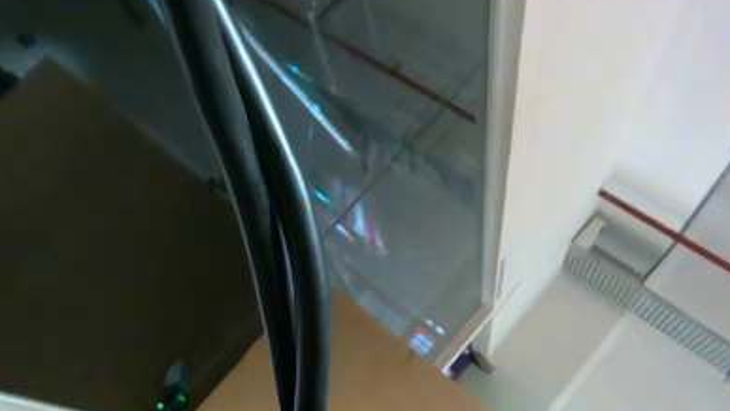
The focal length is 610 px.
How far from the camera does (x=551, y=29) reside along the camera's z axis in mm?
1242

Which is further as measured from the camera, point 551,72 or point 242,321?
point 551,72

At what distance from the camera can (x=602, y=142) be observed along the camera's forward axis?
7.749 feet

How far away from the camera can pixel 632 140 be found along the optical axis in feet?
9.054

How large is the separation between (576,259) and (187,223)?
2866mm

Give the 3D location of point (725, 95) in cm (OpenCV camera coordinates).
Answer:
(126.0, -38.3, 231.8)

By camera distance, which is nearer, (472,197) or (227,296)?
(227,296)

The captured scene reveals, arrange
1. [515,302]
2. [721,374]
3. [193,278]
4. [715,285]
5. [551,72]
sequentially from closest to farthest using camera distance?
[193,278], [551,72], [515,302], [715,285], [721,374]

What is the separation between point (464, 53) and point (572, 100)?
539 mm

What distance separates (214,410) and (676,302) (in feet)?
10.290

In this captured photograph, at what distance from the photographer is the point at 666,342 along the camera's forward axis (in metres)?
3.545

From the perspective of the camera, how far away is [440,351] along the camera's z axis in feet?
9.145

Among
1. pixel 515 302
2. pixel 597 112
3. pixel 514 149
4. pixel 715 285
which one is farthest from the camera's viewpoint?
pixel 715 285

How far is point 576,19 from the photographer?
132.9cm

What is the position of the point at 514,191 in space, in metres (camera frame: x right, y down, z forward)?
(0.401, -0.035, 1.732)

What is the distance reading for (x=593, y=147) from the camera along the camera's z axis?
7.476 feet

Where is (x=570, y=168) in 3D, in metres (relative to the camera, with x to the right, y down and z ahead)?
(0.699, -0.122, 2.201)

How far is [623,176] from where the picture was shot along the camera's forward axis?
2994 millimetres

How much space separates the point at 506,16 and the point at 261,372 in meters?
0.724

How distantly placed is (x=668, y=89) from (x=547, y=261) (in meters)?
0.957

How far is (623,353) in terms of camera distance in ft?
11.661

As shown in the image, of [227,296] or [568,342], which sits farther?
[568,342]

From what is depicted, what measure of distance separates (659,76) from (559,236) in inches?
31.37
